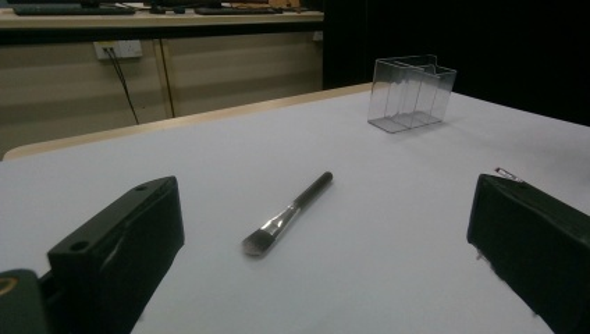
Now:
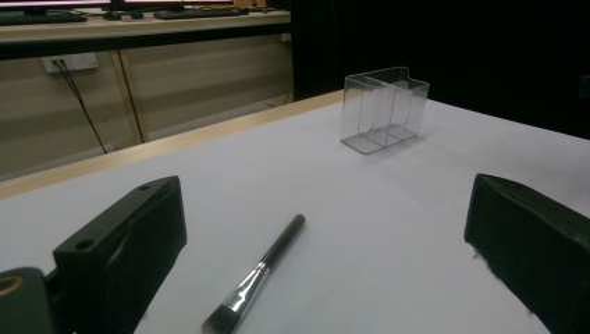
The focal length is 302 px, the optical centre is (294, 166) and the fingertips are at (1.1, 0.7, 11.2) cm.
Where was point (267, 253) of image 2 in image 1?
[299, 197]
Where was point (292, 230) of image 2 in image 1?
[321, 183]
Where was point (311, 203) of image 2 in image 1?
[337, 167]
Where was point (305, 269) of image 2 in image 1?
[331, 213]
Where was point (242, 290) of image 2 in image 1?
[276, 221]
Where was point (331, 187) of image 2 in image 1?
[357, 156]
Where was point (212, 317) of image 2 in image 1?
[252, 236]
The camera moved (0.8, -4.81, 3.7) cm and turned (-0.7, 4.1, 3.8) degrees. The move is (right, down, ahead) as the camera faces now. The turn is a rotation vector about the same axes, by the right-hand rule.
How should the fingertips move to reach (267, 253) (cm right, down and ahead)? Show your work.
Same point in image 1: (299, 197)
Lens distortion: small
With the camera's turn undone = (299, 197) rotated by (0.7, -4.1, -3.8) degrees = (279, 194)
Disparity in y = 194 - 253 = -59 px
Pixels from centre = 194 - 166 = 28 px
Depth = (focal length * move down - pixels from centre * move ahead) / disparity = (302 * (-4.81) - 28 * 3.7) / (-59) = (-1452.62 - 103.6) / (-59) = -1556.22 / (-59) = 26.4 cm
Right of the camera = (x - centre x) * depth / focal length = (267 - 294) * 26.4 / 302 = -2.4 cm
Down from the camera = (y - centre y) * depth / focal length = (253 - 166) * 26.4 / 302 = 7.6 cm
Offset = (right, down, depth) - fingertips = (-2.4, 7.6, 26.4) - (1.1, 0.7, 11.2) = (-3.5, 6.9, 15.2) cm
Between the fingers? no
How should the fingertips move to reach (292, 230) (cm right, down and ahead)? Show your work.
Same point in image 1: (321, 183)
Lens distortion: small
With the camera's turn undone = (321, 183) rotated by (0.7, -4.1, -3.8) degrees = (300, 178)
Disparity in y = 178 - 230 = -52 px
Pixels from centre = 178 - 166 = 12 px
Depth = (focal length * move down - pixels from centre * move ahead) / disparity = (302 * (-4.81) - 12 * 3.7) / (-52) = (-1452.62 - 44.4) / (-52) = -1497.02 / (-52) = 28.8 cm
Right of the camera = (x - centre x) * depth / focal length = (292 - 294) * 28.8 / 302 = -0.2 cm
Down from the camera = (y - centre y) * depth / focal length = (230 - 166) * 28.8 / 302 = 6.1 cm
Offset = (right, down, depth) - fingertips = (-0.2, 6.1, 28.8) - (1.1, 0.7, 11.2) = (-1.3, 5.4, 17.6) cm
Between the fingers? no
